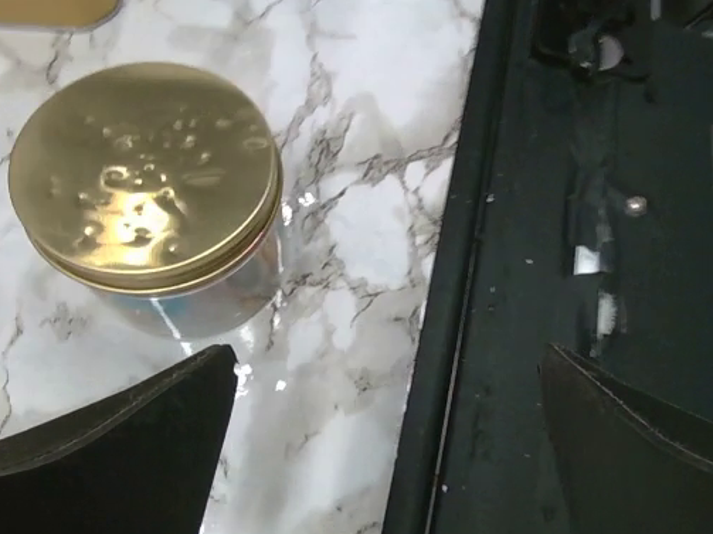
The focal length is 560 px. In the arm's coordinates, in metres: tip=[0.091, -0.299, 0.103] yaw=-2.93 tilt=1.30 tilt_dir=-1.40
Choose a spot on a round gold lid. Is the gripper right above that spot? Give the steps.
Round gold lid: at (143, 180)
Spot straight below the gripper: (361, 421)
Offset right in the image ≈ -0.075 m
Offset up in the image ≈ 0.059 m
Image right, in the arm's axes = (cos(yaw), sin(yaw)) = (cos(-2.93), sin(-2.93)) = (-0.978, -0.210)
Image up, in the arm's axes = (-sin(yaw), cos(yaw)) = (0.210, -0.978)
Move = offset right × image right + offset up × image up = -0.075 × (-0.978, -0.210) + 0.059 × (0.210, -0.978) = (0.086, -0.042) m
New position = tip + move = (0.091, -0.299) + (0.086, -0.042) = (0.177, -0.341) m
Distance to move = √(0.086² + (-0.042)²) = 0.096 m
Lined up (within 0.02 m)? 0.096 ≥ 0.02, so no
